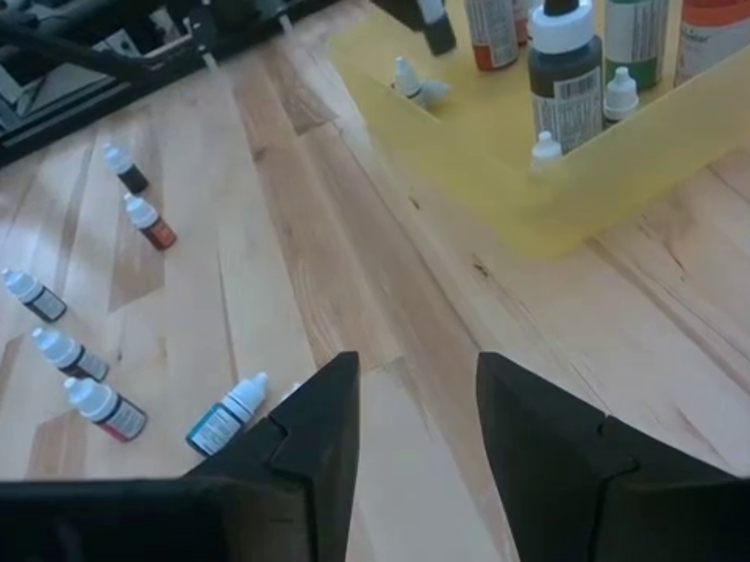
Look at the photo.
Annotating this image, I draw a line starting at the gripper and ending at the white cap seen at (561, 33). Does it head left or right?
Right
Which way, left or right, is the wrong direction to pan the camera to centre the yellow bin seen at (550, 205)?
Left
